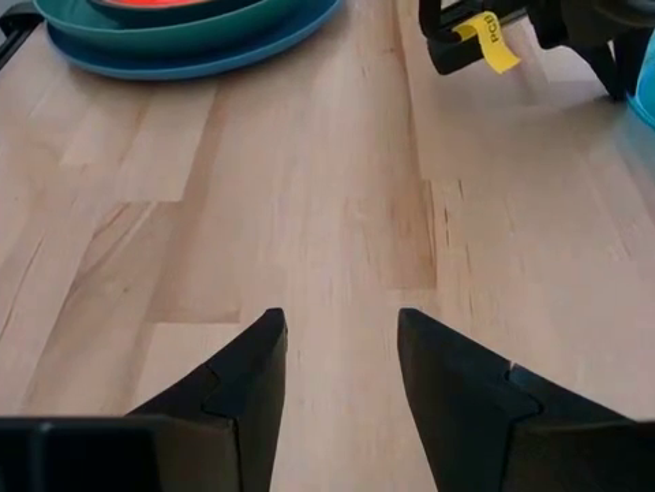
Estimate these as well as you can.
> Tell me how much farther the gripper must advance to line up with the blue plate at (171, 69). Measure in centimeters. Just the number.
24.2
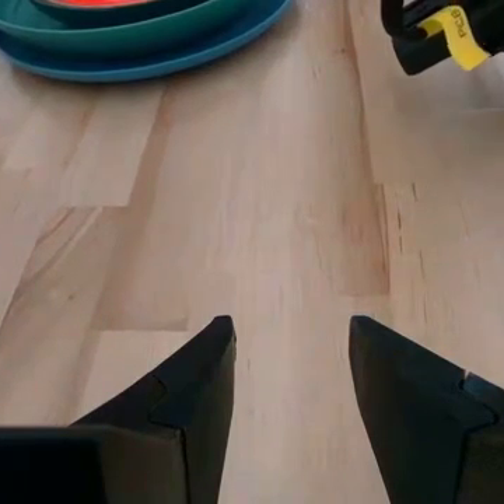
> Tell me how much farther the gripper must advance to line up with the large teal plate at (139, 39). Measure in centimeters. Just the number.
24.5
